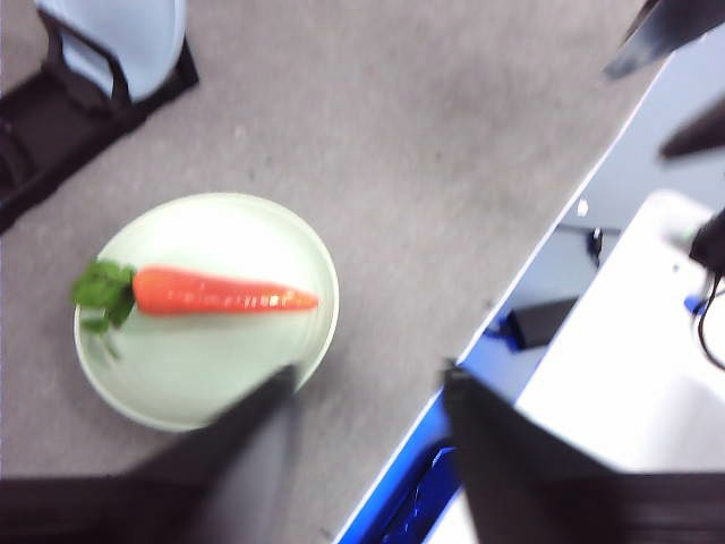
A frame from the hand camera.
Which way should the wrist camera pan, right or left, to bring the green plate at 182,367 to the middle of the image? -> Left
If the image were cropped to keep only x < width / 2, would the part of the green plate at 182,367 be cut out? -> No
